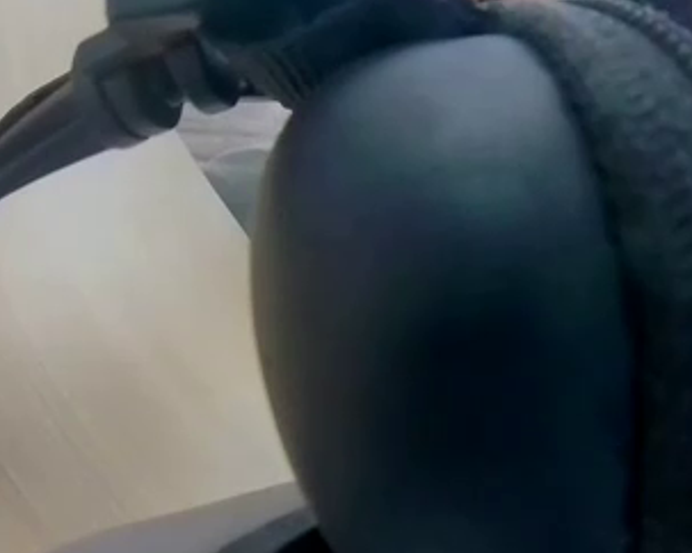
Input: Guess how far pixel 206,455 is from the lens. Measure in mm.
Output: 269 mm.
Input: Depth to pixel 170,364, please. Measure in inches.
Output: 11.5 in.
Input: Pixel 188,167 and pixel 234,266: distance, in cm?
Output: 14.9 cm.
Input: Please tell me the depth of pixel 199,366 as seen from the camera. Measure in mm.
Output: 307 mm.
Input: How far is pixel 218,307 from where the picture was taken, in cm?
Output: 35.7 cm.
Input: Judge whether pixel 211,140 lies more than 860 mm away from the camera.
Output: Yes.
